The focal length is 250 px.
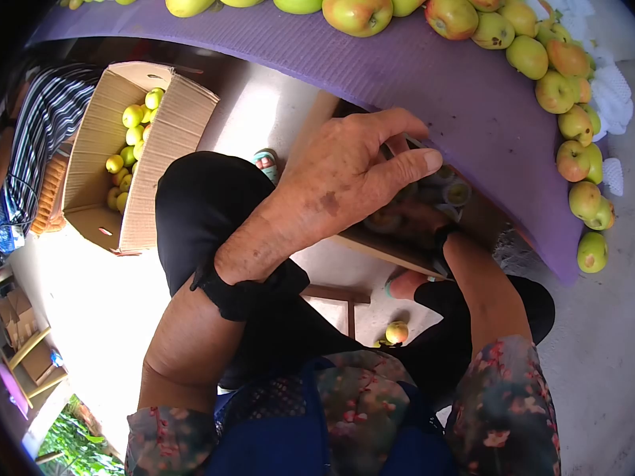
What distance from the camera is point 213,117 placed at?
1.923ft

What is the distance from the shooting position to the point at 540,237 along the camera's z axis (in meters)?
0.23

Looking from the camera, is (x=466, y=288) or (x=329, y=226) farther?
(x=466, y=288)

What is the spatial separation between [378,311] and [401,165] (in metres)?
0.66

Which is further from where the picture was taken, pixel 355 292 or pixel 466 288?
pixel 355 292

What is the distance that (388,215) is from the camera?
0.50 m

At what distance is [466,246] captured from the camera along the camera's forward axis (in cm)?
31.5

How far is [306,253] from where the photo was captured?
2.175 ft

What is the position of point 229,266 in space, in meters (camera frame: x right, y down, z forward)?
(-0.058, 0.018, 0.151)

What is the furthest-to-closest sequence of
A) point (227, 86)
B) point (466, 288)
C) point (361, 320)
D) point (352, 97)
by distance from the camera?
point (361, 320), point (227, 86), point (466, 288), point (352, 97)

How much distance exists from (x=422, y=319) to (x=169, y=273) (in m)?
0.76

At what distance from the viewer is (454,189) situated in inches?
21.19

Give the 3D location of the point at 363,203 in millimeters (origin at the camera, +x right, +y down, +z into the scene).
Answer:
(27, -20, 142)

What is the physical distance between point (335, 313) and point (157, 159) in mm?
633

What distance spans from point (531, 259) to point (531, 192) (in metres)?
0.34

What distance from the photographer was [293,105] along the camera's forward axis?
1.965ft

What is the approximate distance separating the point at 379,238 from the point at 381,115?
473 mm

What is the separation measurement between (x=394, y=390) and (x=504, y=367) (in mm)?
118

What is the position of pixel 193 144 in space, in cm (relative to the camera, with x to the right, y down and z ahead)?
(-28.4, -21.0, 47.3)

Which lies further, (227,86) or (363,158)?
(227,86)

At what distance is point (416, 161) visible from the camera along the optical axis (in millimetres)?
144

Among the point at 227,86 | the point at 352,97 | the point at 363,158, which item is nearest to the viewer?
the point at 363,158

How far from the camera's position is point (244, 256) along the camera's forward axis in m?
0.15
